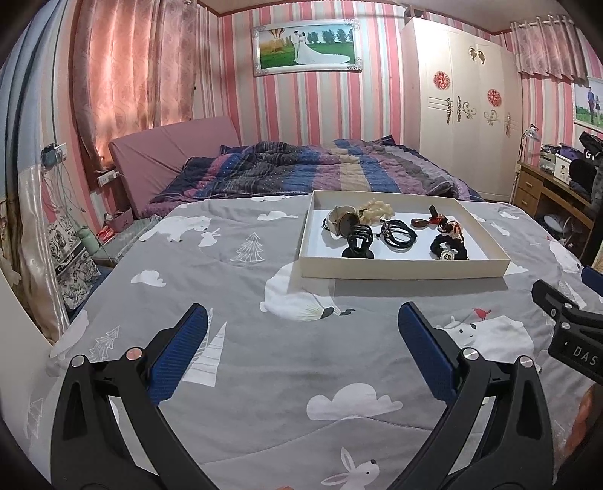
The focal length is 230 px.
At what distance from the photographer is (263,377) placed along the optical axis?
18.7 cm

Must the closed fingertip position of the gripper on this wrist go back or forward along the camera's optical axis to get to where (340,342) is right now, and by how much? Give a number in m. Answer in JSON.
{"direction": "forward", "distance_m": 0.088}

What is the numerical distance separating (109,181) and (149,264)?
1.266m

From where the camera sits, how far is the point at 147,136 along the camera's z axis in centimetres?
134.1

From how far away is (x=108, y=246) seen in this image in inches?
38.50

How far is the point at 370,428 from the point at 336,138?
3052 mm

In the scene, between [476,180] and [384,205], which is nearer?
[384,205]

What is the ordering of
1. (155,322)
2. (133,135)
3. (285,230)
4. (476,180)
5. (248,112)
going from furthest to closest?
(248,112) > (476,180) > (133,135) > (285,230) > (155,322)

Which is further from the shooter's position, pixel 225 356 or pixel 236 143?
pixel 236 143

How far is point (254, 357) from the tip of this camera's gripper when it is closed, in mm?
119

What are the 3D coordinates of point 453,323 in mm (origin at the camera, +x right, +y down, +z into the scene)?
(176, 96, 216)

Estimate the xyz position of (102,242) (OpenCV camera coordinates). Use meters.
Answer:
(-1.158, 0.013, 0.987)

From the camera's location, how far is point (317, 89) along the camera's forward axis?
246.1 centimetres

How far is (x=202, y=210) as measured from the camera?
1.695 feet

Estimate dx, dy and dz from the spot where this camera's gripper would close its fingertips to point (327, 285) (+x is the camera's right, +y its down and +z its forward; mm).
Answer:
(33, 22, 162)

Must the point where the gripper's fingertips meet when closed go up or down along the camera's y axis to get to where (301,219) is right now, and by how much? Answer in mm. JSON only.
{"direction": "up", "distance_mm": 75}

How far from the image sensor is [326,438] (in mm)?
134

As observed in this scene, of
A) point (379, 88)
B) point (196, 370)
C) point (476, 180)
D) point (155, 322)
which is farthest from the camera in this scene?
point (379, 88)

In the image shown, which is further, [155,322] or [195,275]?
[195,275]

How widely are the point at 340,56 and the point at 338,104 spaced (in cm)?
66.2

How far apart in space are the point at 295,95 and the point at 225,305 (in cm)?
296.1

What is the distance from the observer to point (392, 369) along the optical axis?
18.4 cm

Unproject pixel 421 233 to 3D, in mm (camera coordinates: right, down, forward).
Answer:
(221, -13, 388)

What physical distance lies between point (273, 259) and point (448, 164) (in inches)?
104.86

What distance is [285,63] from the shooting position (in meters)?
2.296

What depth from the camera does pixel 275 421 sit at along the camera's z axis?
0.488ft

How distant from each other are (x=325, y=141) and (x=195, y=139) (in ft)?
5.344
